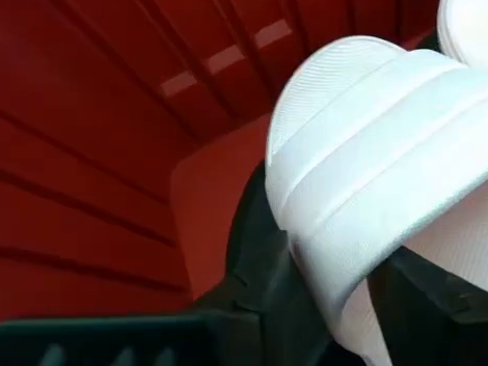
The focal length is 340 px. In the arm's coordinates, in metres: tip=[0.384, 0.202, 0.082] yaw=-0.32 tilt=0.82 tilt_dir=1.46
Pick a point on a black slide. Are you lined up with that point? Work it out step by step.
Black slide: pixel (263, 253)
Where the gripper would land, going straight down: (326, 241)
Error right in the image ≈ -0.013 m
Error up in the image ≈ -0.009 m
Image right, in the arm's axes = (cos(yaw), sin(yaw)) = (cos(-0.32), sin(-0.32)) = (0.949, -0.315)
Image up, in the arm's axes = (-sin(yaw), cos(yaw)) = (0.315, 0.949)
Move = error right * image right + error up * image up = -0.013 * (0.949, -0.315) + (-0.009) * (0.315, 0.949) = (-0.015, -0.004) m
Target = tip + move = (0.384, 0.202) + (-0.015, -0.004) = (0.369, 0.198) m
Distance to move = sqrt((-0.015)^2 + (-0.004)^2) = 0.016 m
Lined up (within 0.02 m)? 0.016 < 0.02, so yes
